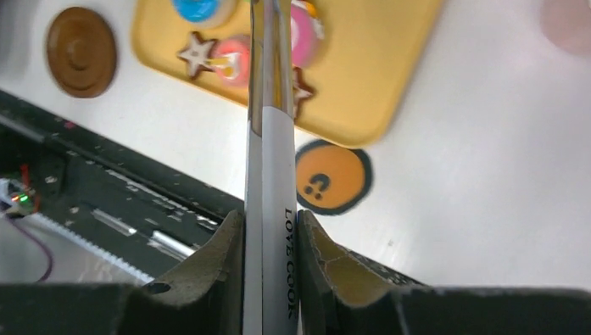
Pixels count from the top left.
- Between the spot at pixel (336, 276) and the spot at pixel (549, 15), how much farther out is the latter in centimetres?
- 23.2 cm
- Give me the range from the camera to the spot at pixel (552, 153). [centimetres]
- 32.9 cm
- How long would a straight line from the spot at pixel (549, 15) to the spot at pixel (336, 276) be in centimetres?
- 34.0 cm
